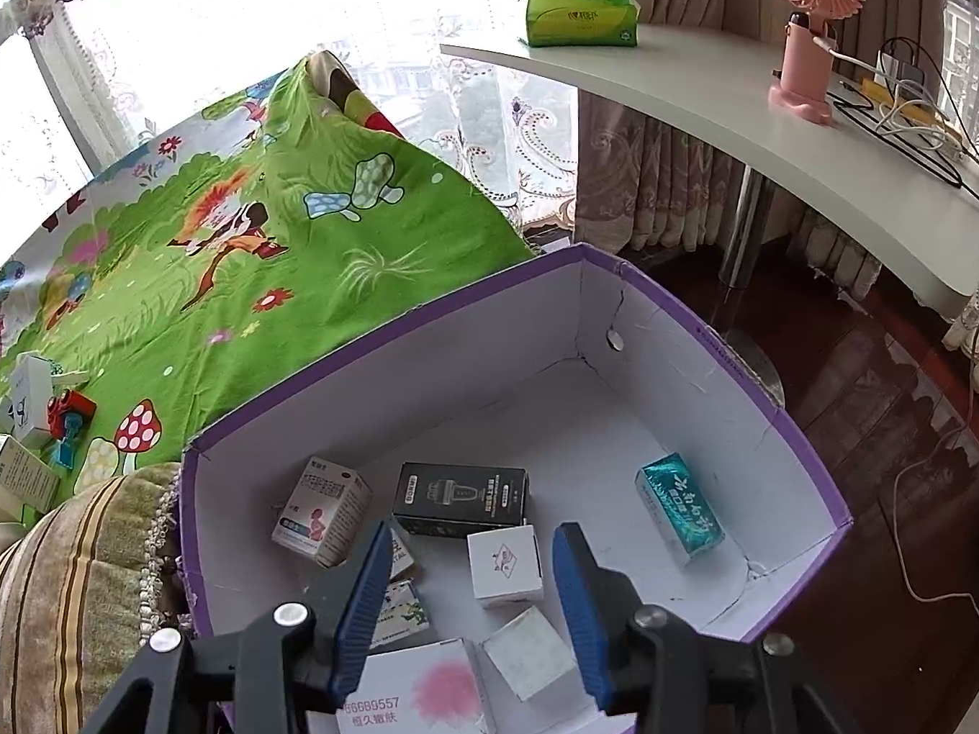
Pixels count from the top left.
I'm trying to figure out the layout here. Is the black box at 463,498 on the left or the right of the teal box at 679,509 in the photo?
A. right
B. left
B
Is a gripper opening of 9 cm wide enough to fit around the black box at 463,498?
A. No
B. Yes
B
Down or up in the picture: which way must the black box at 463,498 go to end up at the purple box at 741,371?
A. down
B. up
B
In relation to the teal box at 679,509, is the white medicine box at 320,512 right or left in the image?
A. left
B. right
A
in the frame, does the purple box at 741,371 sit left or right of the black box at 463,498?
A. right
B. left
A
which way does the pink-flower box at 420,697 need to move to get to the purple box at 741,371? left or right?
A. right
B. left
A
From the camera's view, compared with the teal box at 679,509, is the small white box at 503,563 right or left?
A. right
B. left
B
From the teal box at 679,509, which vertical direction in the image leads to the purple box at 741,371? Choose up or down.
A. up
B. down
A
